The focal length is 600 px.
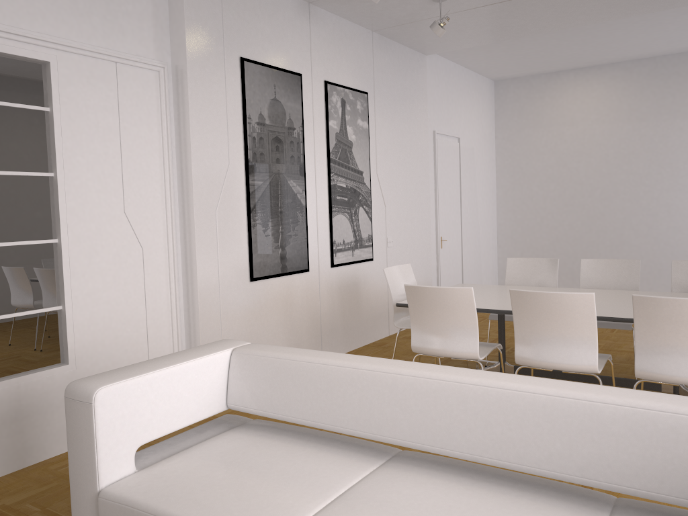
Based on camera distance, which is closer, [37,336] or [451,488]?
[451,488]

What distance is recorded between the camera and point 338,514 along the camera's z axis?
1.76m

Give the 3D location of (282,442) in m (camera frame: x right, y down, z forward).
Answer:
(-0.24, 0.77, 2.34)

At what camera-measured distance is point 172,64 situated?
4.32 metres

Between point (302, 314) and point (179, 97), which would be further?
point (302, 314)

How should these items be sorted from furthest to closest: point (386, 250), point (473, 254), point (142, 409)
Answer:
1. point (473, 254)
2. point (386, 250)
3. point (142, 409)

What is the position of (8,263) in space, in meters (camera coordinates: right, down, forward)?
(-1.92, 0.10, 3.41)

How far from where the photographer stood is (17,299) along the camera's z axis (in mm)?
3458

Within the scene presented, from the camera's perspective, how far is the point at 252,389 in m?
2.44

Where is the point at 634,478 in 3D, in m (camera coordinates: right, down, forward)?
(0.81, 0.65, 1.65)

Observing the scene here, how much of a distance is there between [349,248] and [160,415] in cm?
386

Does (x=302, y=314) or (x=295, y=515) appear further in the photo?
(x=302, y=314)

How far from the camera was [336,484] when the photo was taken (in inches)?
77.4

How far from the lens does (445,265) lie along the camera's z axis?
27.3 ft

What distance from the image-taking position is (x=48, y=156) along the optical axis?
361 cm

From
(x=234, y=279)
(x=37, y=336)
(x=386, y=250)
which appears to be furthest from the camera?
(x=386, y=250)

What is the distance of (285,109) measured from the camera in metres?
5.13

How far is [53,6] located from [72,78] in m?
0.42

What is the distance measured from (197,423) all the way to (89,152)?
6.35ft

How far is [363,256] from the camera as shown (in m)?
6.19

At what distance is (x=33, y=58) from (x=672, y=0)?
5583mm

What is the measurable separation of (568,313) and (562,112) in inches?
272

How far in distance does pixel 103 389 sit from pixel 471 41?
6095 millimetres
